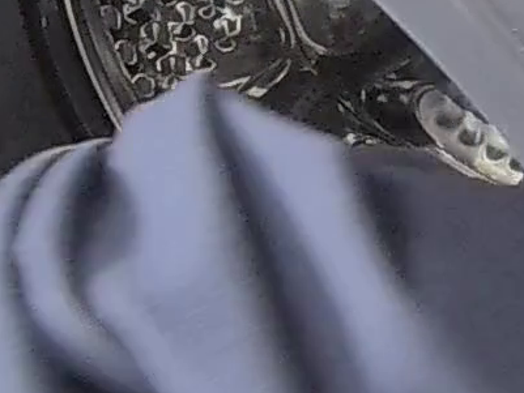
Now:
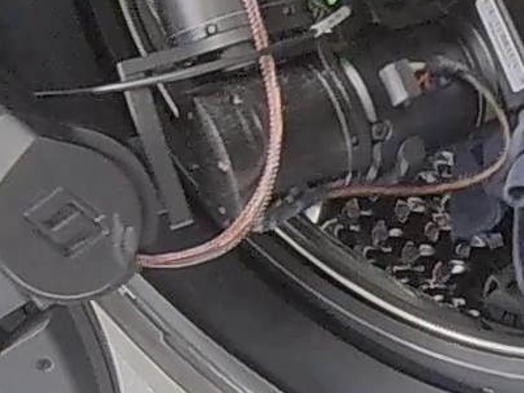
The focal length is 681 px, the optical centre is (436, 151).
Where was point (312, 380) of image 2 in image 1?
out of view
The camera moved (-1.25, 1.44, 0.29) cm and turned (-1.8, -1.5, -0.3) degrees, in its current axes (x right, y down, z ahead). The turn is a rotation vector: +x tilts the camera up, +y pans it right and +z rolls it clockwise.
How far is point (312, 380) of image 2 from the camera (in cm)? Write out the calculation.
Same point in image 1: out of view, so can't triangulate
Depth by eye ≈ 32.4 cm
